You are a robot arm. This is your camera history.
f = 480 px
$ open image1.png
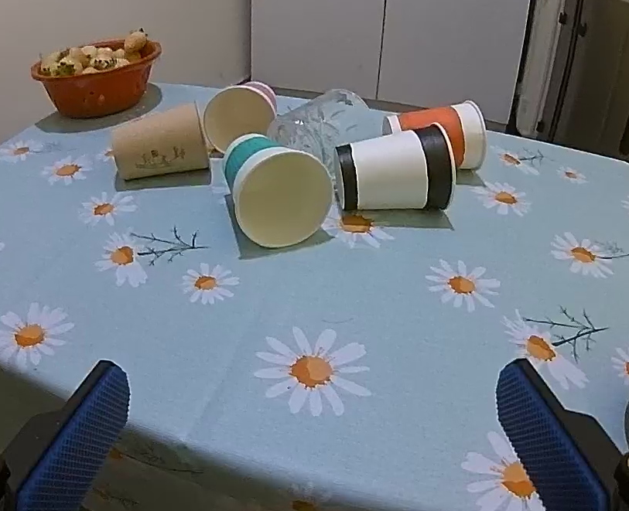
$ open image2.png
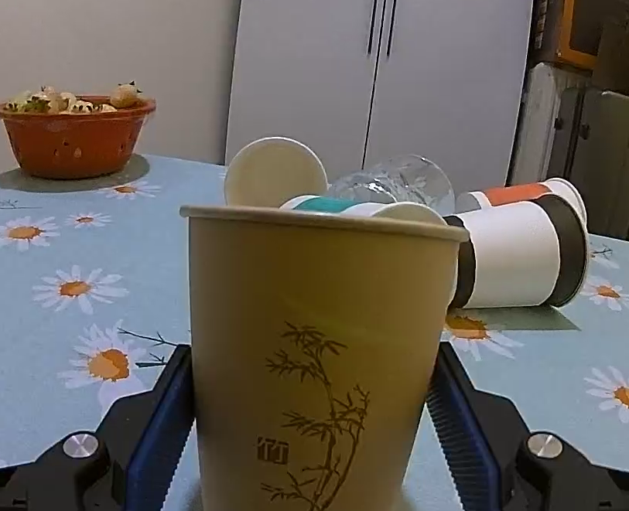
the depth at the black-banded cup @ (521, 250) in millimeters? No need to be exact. 254 mm.
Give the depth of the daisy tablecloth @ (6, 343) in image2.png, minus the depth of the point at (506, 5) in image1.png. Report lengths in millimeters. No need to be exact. -1181 mm.
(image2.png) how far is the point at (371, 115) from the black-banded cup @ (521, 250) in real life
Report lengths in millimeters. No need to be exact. 1393 mm.
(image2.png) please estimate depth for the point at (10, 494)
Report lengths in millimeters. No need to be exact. 66 mm.
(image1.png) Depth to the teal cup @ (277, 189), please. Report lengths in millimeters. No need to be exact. 335 mm.
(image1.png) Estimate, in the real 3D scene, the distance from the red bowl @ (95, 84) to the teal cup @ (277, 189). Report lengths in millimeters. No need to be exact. 340 mm.
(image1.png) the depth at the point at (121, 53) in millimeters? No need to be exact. 596 mm.
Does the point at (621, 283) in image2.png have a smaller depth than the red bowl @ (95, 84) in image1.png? Yes.
